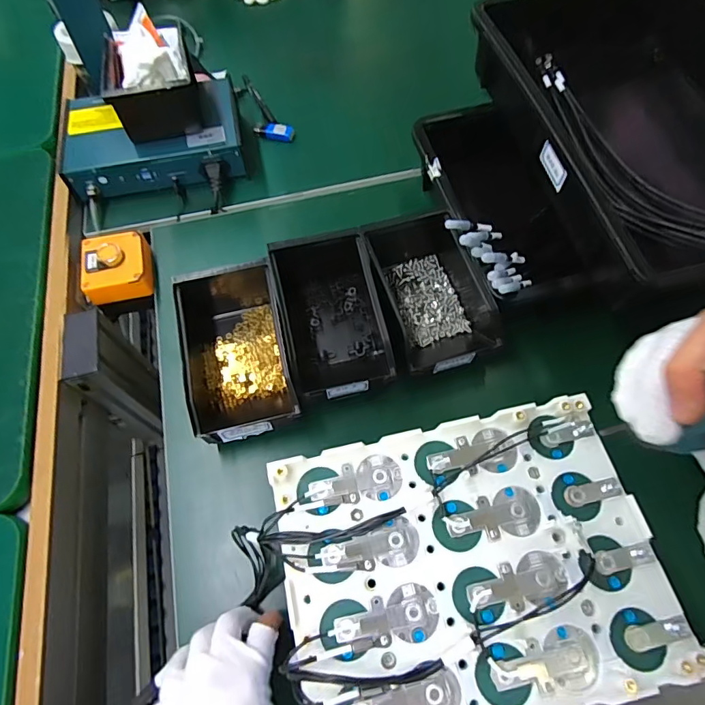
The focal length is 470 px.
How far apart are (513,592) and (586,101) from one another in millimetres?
629

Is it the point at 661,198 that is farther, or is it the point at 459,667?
the point at 661,198

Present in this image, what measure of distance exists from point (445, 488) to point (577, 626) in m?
0.110

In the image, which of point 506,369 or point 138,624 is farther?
point 138,624

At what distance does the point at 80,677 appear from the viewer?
41.7 centimetres

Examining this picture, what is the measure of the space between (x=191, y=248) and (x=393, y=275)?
0.880 ft

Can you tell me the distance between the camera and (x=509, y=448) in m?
0.335

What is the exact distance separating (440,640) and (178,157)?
2.006ft

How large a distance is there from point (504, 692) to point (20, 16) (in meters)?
1.947

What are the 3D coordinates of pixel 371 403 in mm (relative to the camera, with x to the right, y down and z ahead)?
(20, 54, 503)

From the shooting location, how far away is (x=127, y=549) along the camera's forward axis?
768 mm

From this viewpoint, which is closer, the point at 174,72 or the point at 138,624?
the point at 174,72

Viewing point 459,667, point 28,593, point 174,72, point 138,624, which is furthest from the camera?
point 138,624

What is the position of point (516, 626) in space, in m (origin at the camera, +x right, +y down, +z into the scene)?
(0.099, 0.166, 0.284)

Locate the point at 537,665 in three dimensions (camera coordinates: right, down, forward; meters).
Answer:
(0.108, 0.183, 0.275)

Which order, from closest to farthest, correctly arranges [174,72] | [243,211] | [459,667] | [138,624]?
[459,667] → [174,72] → [243,211] → [138,624]

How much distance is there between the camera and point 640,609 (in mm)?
289

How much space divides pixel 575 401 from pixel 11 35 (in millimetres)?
1871

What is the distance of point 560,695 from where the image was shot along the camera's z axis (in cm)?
26.6

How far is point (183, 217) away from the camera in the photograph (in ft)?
2.062

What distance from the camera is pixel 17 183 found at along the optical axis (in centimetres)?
61.3

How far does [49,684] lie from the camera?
37.6 cm

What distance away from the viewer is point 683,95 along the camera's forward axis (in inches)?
24.22
